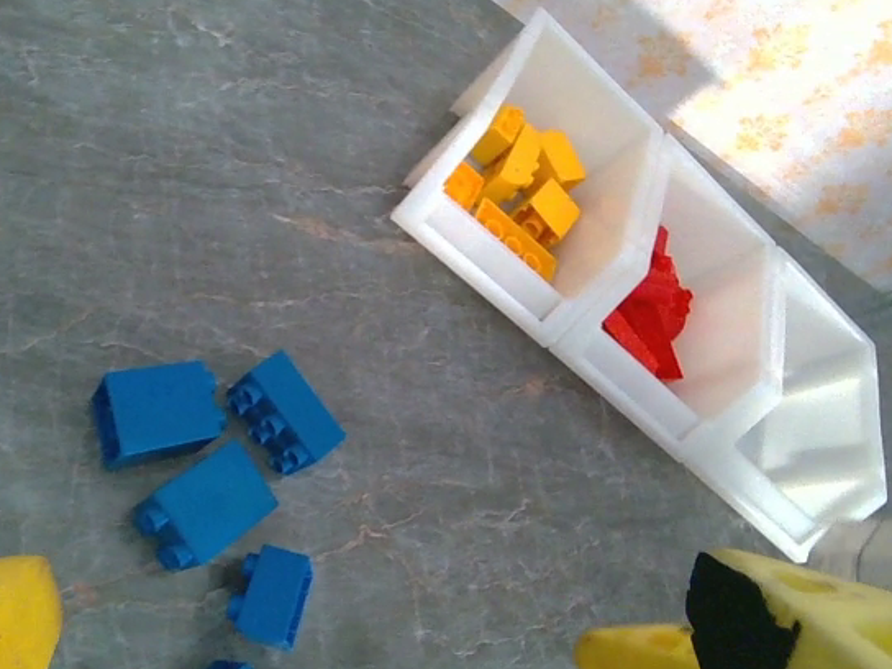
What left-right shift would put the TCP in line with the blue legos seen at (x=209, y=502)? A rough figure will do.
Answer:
Roughly 6 centimeters to the left.
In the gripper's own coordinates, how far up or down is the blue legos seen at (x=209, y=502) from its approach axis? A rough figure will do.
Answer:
Go 8 centimeters down.
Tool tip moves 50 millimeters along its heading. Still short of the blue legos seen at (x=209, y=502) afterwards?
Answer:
yep
